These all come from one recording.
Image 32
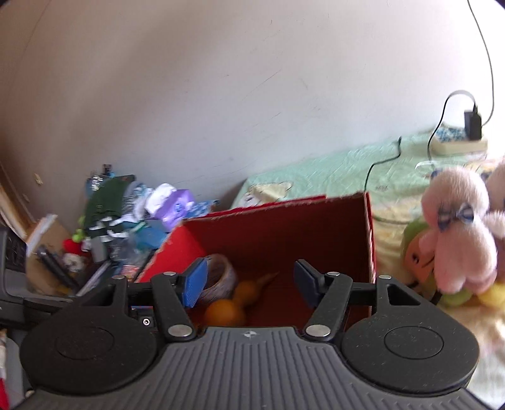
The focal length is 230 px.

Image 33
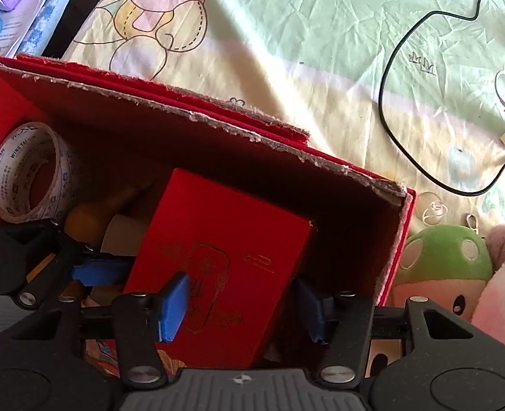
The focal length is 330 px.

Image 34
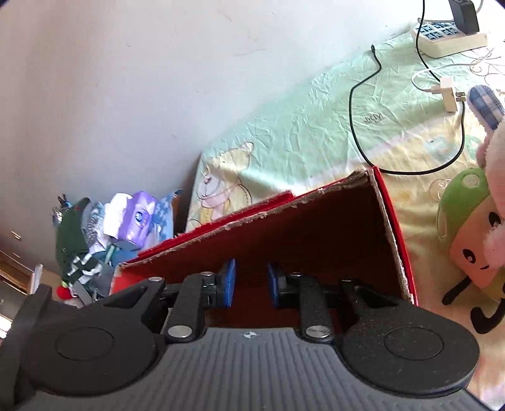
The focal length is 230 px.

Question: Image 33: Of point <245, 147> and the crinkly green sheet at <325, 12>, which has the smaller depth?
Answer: point <245, 147>

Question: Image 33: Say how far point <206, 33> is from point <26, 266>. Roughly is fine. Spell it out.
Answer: twenty-seven centimetres

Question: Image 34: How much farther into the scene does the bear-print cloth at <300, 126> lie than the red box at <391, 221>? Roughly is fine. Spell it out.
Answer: thirty centimetres

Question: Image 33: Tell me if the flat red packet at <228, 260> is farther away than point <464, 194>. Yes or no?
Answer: no

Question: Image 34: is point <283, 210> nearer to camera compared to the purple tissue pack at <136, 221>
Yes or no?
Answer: yes

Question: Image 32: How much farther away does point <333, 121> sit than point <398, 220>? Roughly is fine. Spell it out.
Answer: twenty-four centimetres

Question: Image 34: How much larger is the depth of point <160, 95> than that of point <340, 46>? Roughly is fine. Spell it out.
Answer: eight centimetres

